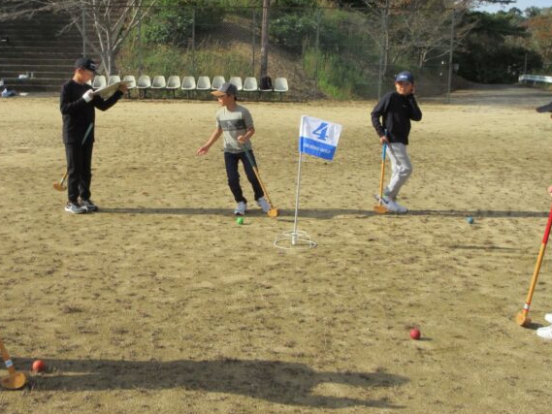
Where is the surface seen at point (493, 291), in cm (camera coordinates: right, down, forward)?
(203, 79, 622)

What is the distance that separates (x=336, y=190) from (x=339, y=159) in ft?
8.79

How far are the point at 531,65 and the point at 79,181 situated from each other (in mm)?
43930

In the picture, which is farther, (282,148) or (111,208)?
(282,148)

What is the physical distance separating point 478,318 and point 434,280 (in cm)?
92

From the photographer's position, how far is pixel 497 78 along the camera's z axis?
45732 millimetres

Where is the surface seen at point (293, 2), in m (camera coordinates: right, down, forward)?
(0.86, -10.12, 31.91)

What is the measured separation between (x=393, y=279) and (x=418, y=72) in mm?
26672

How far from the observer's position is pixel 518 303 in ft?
19.5

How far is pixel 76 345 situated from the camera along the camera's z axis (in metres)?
4.81

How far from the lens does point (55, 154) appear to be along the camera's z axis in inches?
487

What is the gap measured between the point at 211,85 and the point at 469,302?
1989 centimetres

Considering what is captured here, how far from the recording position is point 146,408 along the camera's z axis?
13.2 ft

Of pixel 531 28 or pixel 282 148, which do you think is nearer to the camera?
pixel 282 148

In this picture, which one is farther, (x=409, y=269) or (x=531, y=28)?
(x=531, y=28)

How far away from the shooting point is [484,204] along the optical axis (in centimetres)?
964

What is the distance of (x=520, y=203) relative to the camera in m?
9.77

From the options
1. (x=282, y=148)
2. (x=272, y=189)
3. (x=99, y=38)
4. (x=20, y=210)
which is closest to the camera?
(x=20, y=210)

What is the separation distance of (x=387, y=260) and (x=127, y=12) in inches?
813

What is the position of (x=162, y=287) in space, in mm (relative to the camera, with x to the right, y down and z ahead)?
(-1048, 741, 6003)

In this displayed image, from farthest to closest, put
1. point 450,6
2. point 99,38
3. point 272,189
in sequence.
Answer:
point 450,6 → point 99,38 → point 272,189

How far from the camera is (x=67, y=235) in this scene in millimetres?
7488

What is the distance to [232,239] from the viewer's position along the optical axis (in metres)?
7.56
